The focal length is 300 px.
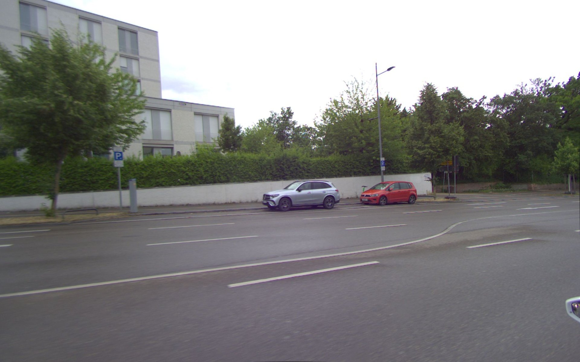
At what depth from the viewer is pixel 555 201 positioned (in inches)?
838

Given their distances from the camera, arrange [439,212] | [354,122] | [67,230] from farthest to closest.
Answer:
[354,122] → [439,212] → [67,230]

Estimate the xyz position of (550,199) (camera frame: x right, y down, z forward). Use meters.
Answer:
(20.45, 1.23, 23.54)

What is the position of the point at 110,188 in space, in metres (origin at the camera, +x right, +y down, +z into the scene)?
(-11.14, 0.30, 18.20)

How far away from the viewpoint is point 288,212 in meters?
14.7

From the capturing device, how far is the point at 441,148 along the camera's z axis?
75.2 ft

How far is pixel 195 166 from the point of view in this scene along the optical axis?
2061 cm

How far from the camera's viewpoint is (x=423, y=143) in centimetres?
2291

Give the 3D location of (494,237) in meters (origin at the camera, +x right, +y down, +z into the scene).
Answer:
(5.64, 1.44, 8.27)

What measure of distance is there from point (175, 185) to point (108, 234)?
11767mm

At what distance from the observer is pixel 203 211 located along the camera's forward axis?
14877mm

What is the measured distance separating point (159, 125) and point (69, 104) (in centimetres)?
1869

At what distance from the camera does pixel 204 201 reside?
20796 millimetres

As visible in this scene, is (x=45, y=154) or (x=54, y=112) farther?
(x=45, y=154)

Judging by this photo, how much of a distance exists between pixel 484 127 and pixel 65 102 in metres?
43.5

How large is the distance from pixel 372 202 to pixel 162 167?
14.3 m

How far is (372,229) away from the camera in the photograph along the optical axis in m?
9.69

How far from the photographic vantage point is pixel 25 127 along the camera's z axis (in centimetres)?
1143

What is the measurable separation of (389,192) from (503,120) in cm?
2814

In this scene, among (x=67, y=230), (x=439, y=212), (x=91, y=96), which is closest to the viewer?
(x=67, y=230)

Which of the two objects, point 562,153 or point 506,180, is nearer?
point 562,153

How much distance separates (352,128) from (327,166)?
5215 millimetres

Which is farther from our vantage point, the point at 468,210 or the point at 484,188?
the point at 484,188
